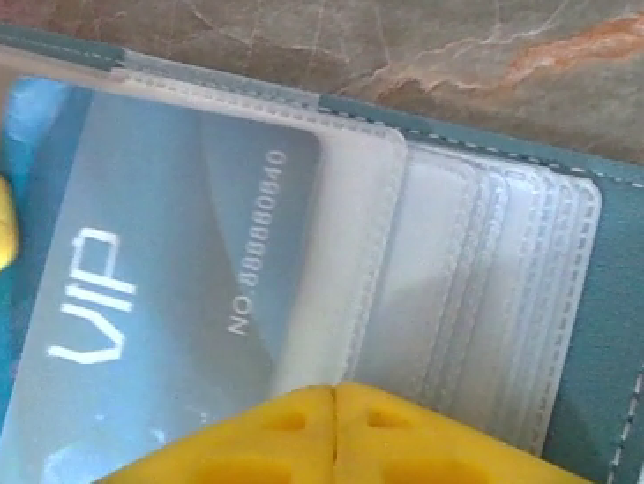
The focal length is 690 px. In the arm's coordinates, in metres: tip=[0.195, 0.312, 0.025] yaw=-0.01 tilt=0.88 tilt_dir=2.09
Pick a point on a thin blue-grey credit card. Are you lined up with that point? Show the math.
Thin blue-grey credit card: pixel (122, 324)
Where the gripper would land if lowered straight down: (383, 413)
Gap right in the image ≈ -0.031 m
Gap up in the image ≈ 0.013 m
Image right, in the arm's axes = (cos(yaw), sin(yaw)) = (cos(-0.01), sin(-0.01)) = (1.000, -0.010)
Image up, in the arm's axes = (-sin(yaw), cos(yaw)) = (0.010, 1.000)
Move = gap right · image right + gap up · image up = -0.031 · (1.000, -0.010) + 0.013 · (0.010, 1.000) = (-0.031, 0.013) m
New position = tip + move = (0.195, 0.312) + (-0.031, 0.013) = (0.164, 0.325) m
Length of the move = √((-0.031)² + 0.013²) = 0.034 m
Lined up (within 0.02 m)? 0.034 ≥ 0.02, so no
